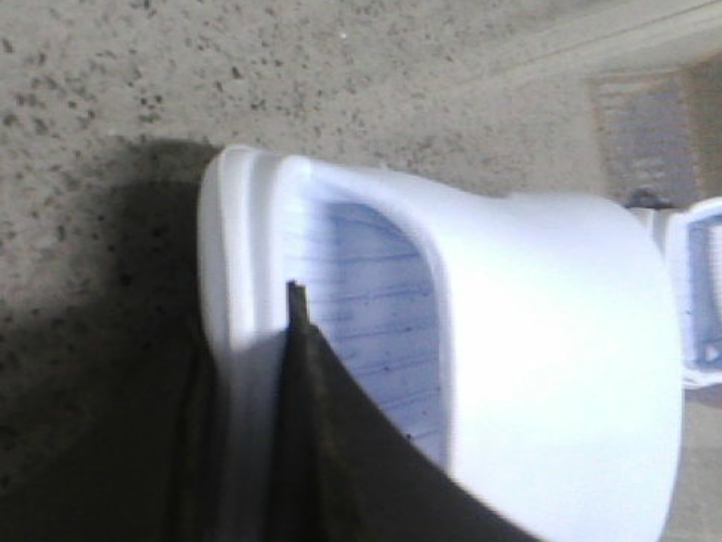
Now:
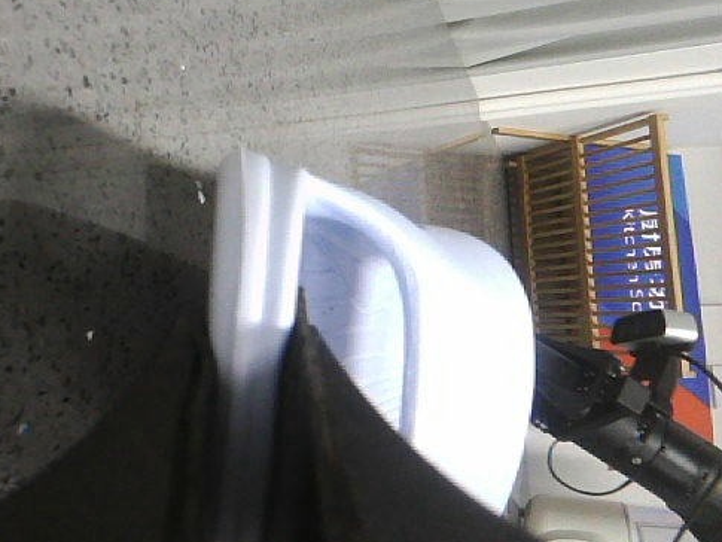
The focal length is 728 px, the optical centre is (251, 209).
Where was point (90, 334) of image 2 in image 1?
hidden
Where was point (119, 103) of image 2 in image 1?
[275, 87]
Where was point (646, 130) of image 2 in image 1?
out of view
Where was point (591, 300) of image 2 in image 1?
out of view
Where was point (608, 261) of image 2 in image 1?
out of view
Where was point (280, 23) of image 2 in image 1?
out of view
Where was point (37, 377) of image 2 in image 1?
hidden
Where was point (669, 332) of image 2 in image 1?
out of view
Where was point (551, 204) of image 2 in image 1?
out of view
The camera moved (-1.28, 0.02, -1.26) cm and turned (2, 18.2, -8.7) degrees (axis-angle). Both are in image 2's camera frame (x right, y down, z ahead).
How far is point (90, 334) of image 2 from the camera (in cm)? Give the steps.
Match in image 1: hidden, so can't triangulate
Depth: about 17.0 cm
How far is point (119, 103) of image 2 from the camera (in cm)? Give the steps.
Match in image 1: (275, 87)
Lens distortion: small
With the camera's turn undone = (275, 87) rotated by (-2, -18.2, 8.7) degrees = (57, 96)
Parallax in x = 57 - 119 = -62 px
Pixels from centre = 57 - 251 = -194 px
Depth = (focal length * move right - pixels from centre * move ahead) / parallax = (728 * (-1.28) - (-194) * (-1.26)) / (-62) = (-931.84 - 244.44) / (-62) = -1176.28 / (-62) = 19.0 cm
